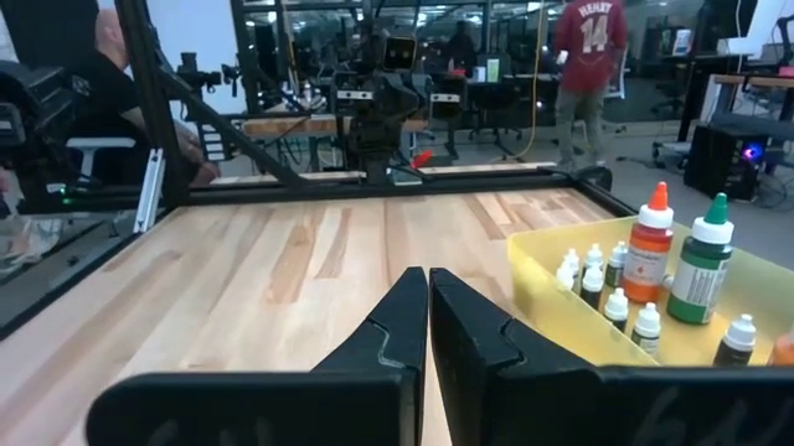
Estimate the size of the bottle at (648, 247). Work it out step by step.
Real size ≈ 11.7 cm
Edges: (638, 301), (662, 183)
Size in pixels = sqrt((662 - 638)^2 + (301 - 183)^2) = 120 px
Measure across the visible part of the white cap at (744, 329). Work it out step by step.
Real size ≈ 2.7 cm
Edges: (735, 348), (751, 316)
Size in pixels = sqrt((751 - 735)^2 + (348 - 316)^2) = 36 px
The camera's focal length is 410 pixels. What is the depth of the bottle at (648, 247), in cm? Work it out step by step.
Distance from the camera = focal length * real size / size in pixels = 410 * 11.7 / 120 = 40.0 cm
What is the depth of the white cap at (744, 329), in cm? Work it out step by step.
Distance from the camera = focal length * real size / size in pixels = 410 * 2.7 / 36 = 30.8 cm
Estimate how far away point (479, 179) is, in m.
0.781
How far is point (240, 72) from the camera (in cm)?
239.5
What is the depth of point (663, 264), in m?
0.382
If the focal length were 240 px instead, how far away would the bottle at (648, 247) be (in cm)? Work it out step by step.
Distance from the camera = focal length * real size / size in pixels = 240 * 11.7 / 120 = 23.4 cm
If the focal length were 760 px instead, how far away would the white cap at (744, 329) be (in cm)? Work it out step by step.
Distance from the camera = focal length * real size / size in pixels = 760 * 2.7 / 36 = 57.0 cm
